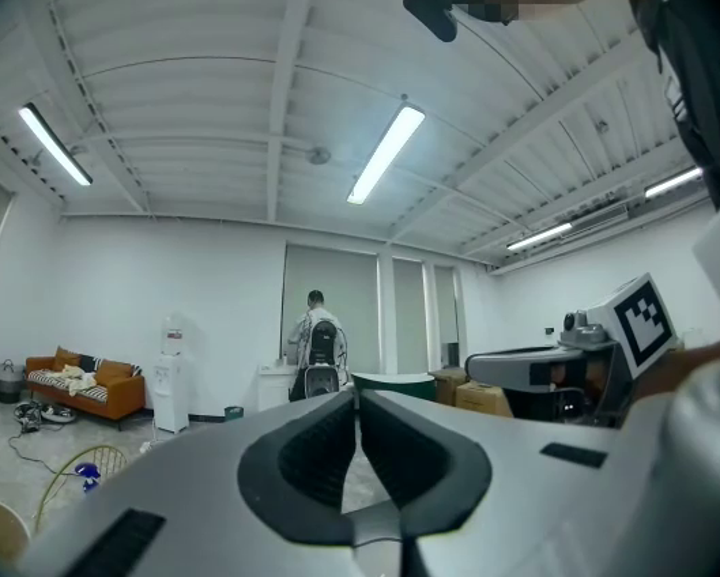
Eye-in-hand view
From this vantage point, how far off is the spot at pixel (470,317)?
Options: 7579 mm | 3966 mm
3966 mm
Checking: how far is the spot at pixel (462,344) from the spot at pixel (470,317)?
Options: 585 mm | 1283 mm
585 mm
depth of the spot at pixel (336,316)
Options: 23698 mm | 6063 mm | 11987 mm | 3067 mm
3067 mm
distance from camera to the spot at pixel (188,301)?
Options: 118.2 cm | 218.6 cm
218.6 cm
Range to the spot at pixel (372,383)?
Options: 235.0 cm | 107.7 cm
235.0 cm
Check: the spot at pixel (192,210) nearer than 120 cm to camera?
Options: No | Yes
No
